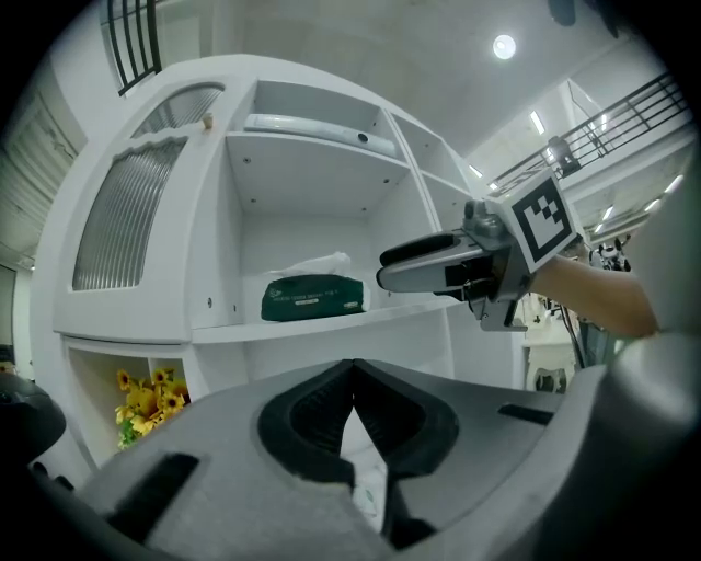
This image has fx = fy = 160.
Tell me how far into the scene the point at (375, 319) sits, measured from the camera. 21.9 centimeters
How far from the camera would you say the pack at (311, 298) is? 21.7 centimeters
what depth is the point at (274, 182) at 32.2 centimeters
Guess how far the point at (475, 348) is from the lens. 48.1 centimeters
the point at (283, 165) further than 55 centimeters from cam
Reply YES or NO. NO
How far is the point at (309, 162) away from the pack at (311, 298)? 27.6 centimeters
